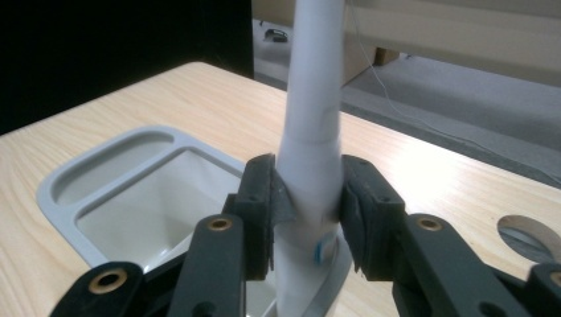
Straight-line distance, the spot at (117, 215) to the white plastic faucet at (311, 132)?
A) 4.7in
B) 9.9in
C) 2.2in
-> A
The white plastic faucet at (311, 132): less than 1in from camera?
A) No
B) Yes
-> A
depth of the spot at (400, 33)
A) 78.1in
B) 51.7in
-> B
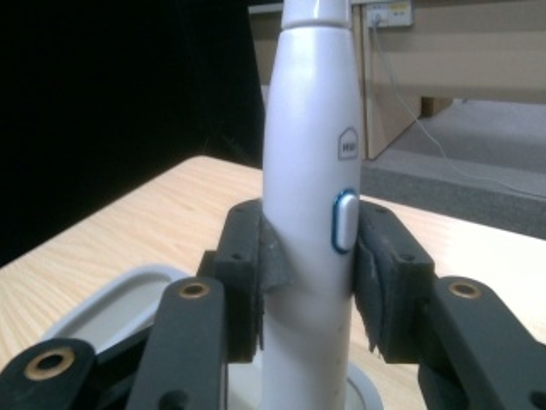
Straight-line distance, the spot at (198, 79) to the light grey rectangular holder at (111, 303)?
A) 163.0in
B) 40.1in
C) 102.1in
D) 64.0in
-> B
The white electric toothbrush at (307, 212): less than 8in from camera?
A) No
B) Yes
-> B
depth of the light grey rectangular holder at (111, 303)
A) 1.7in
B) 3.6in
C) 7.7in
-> C
